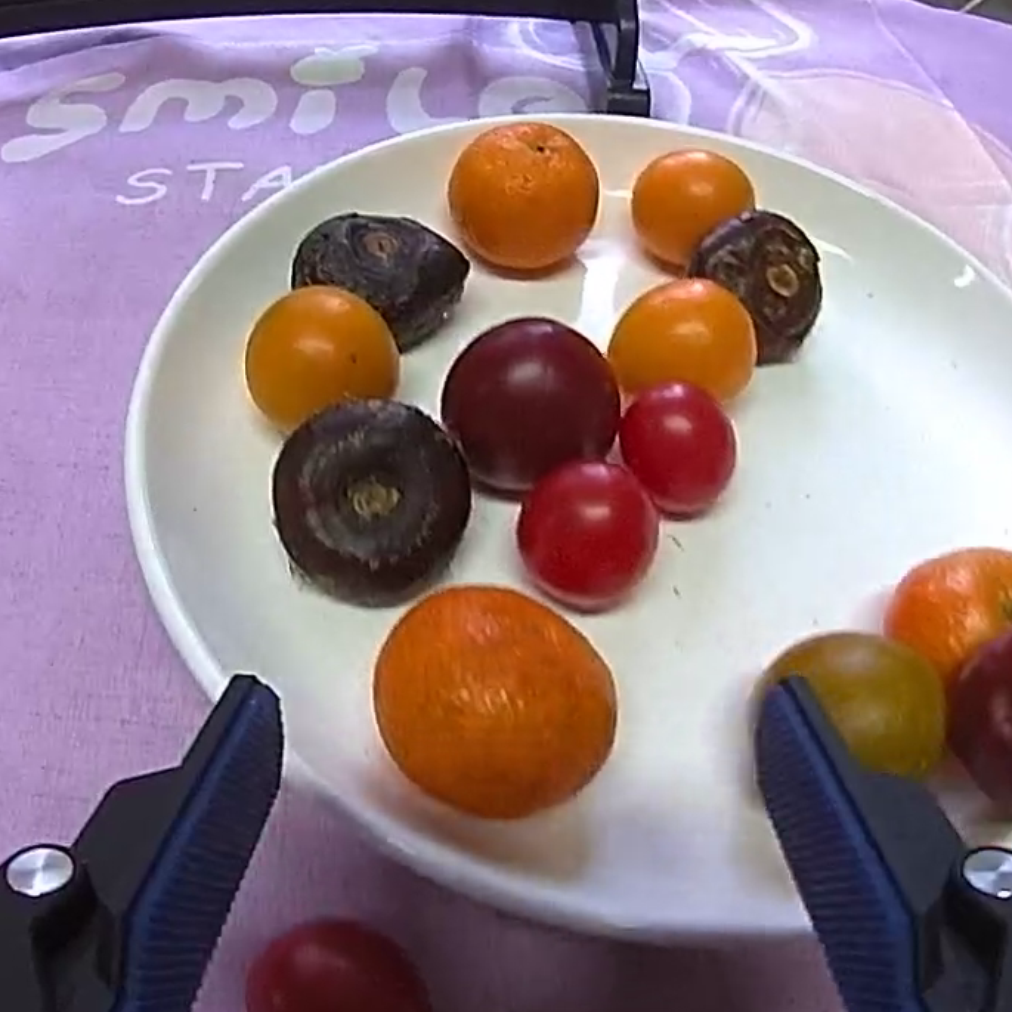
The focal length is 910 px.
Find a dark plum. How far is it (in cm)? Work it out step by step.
Location: (531, 405)
Opposite edges: (450, 436), (609, 365)
Apparent size = √((609 - 450)² + (436 - 365)²) = 174 px
Physical size ≈ 3.9 cm
Depth = focal length · physical size / apparent size = 910 · 3.9 / 174 = 20.4 cm
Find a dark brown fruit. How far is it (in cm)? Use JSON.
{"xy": [371, 501], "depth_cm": 18.8}
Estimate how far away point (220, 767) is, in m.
0.10
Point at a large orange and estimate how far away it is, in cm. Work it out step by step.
Location: (494, 701)
Opposite edges: (402, 615), (580, 792)
Apparent size = √((580 - 402)² + (792 - 615)²) = 251 px
Physical size ≈ 4.4 cm
Depth = focal length · physical size / apparent size = 910 · 4.4 / 251 = 16.0 cm
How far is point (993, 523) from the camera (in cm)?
22.7
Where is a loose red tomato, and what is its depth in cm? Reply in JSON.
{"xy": [339, 999], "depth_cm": 12.8}
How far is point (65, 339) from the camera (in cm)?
24.2
